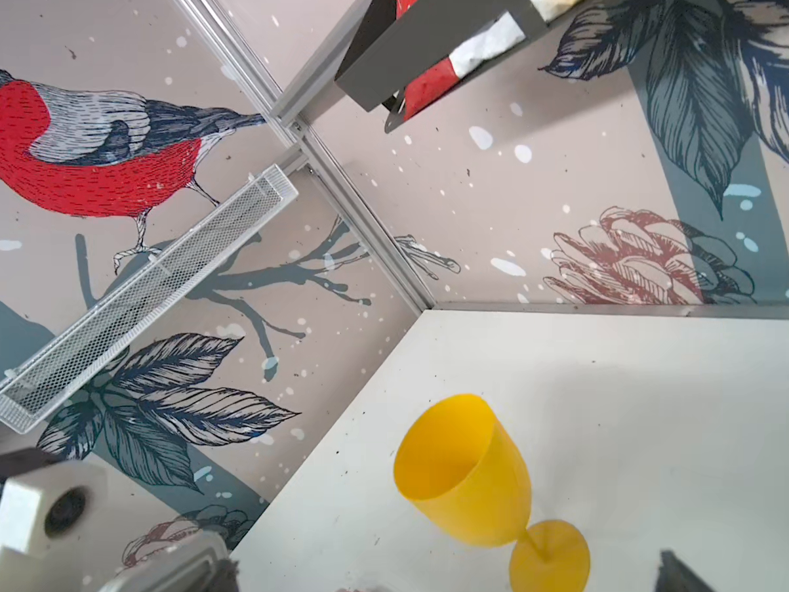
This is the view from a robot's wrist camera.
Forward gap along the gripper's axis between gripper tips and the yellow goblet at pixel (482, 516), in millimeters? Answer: 142
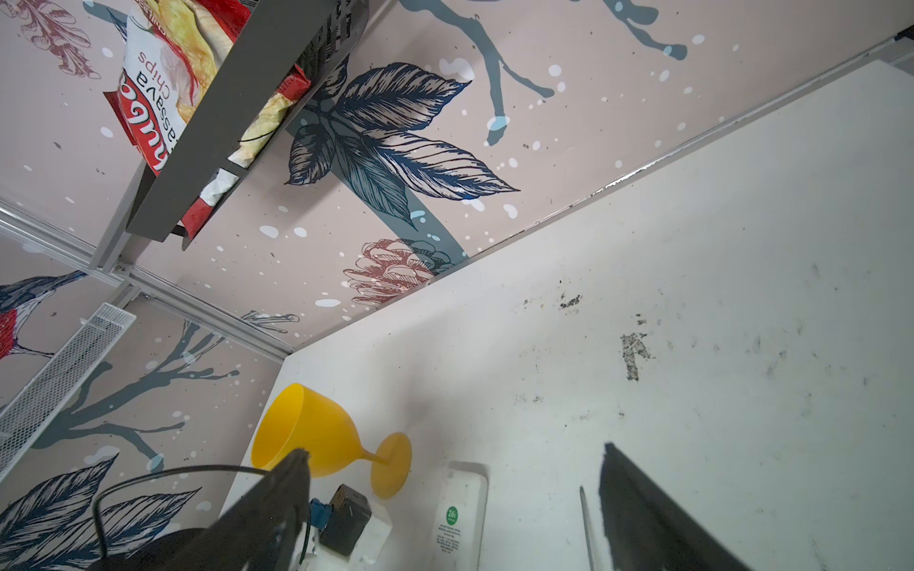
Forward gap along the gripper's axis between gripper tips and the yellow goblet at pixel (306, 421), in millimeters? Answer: 168
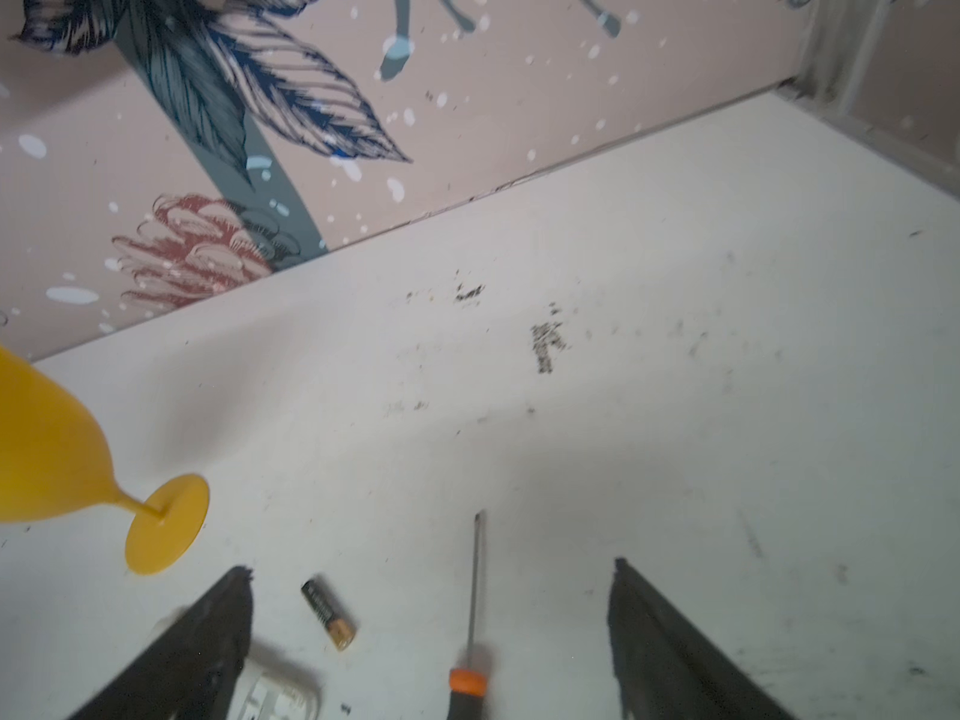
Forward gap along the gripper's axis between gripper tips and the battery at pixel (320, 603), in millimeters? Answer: 91
